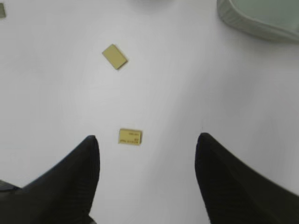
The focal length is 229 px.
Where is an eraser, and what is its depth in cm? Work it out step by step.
Position in the image: (130, 136)
Opposite edges: (119, 135), (142, 138)
Size in the image = √((142 - 119)² + (138 - 135)²) = 23 px
Real size ≈ 3.3 cm
Distance = focal length × real size / size in the image = 229 × 3.3 / 23 = 32.9 cm
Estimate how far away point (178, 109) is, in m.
0.341
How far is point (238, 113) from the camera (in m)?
0.338
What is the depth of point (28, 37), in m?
0.335
